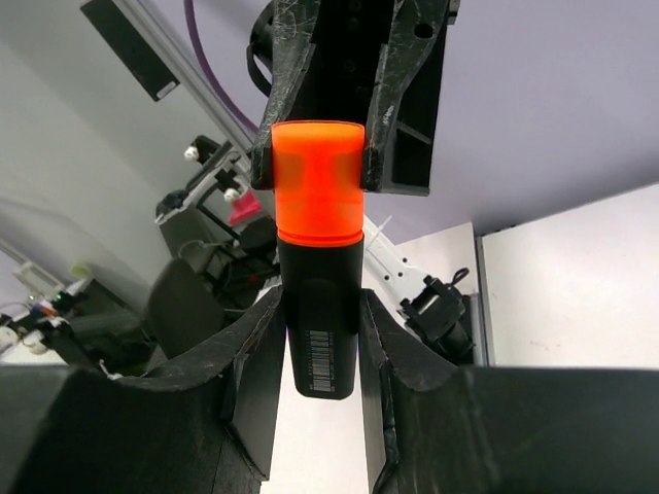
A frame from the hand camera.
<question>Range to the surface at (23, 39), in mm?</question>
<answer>~2047 millimetres</answer>
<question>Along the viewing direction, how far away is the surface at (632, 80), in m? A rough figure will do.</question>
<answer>~0.61 metres</answer>
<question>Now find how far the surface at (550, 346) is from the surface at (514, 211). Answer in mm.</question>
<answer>~316 millimetres</answer>
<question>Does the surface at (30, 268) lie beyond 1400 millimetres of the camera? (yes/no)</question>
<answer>yes</answer>
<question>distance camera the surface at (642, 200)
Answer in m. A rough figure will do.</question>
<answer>~0.65 metres</answer>
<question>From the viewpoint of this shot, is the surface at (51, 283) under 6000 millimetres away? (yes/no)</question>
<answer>yes</answer>
